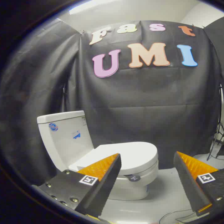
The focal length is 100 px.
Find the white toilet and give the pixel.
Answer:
[96,155]

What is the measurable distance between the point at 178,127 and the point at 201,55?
854 mm

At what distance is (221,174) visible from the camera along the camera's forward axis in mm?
32

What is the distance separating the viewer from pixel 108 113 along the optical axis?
3.020 feet

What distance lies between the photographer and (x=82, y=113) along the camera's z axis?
726mm

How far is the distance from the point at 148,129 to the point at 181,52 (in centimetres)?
87.8

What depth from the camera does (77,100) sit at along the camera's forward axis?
3.338 feet

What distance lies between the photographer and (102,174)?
0.091m

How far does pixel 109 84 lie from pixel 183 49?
2.644ft

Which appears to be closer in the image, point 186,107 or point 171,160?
point 186,107

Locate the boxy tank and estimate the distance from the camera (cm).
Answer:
(63, 137), 50.7 cm

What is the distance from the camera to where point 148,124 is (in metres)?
0.785

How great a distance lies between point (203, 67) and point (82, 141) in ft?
3.958

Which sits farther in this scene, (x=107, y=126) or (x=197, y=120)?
(x=107, y=126)

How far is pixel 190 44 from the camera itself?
1.868ft

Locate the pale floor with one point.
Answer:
(164,193)

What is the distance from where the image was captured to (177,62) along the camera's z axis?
654mm

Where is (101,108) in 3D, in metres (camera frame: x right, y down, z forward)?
(-0.101, -0.038, 0.947)

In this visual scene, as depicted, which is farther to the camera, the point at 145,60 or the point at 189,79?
the point at 145,60

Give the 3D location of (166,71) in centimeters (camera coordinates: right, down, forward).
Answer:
(42.2, -40.8, 70.3)

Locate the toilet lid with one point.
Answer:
(133, 155)
